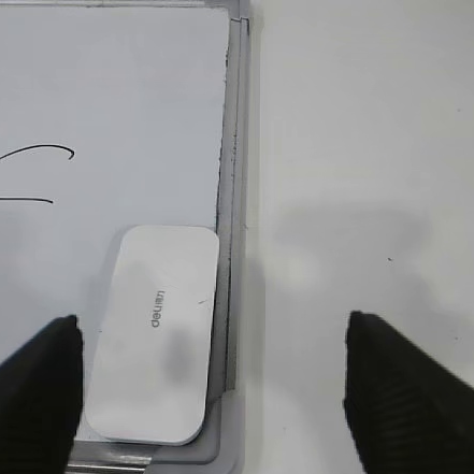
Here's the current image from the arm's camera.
Tell me the width of the white eraser at column 152, row 332 in the real world.
61 millimeters.

What's the camera's distance to the white eraser at column 152, row 332?
283 millimeters.

